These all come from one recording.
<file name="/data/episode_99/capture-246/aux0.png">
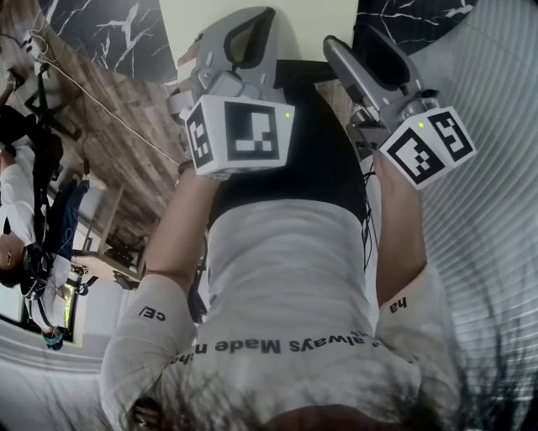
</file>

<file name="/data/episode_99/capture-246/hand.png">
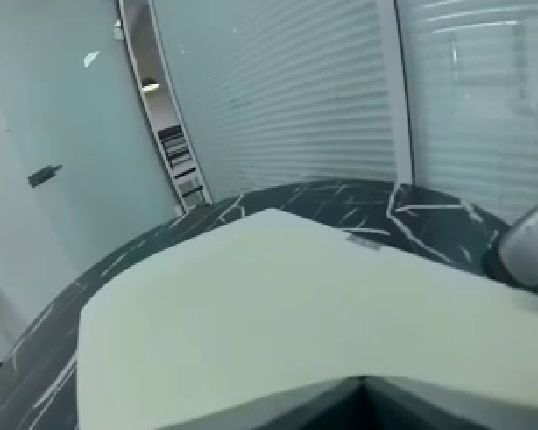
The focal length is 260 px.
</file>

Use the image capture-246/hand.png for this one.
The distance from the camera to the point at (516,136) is 0.284 metres.
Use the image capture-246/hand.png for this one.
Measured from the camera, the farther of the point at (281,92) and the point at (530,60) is the point at (281,92).
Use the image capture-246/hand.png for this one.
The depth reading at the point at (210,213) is 0.610 metres.
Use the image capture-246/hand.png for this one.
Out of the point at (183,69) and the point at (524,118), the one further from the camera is the point at (183,69).
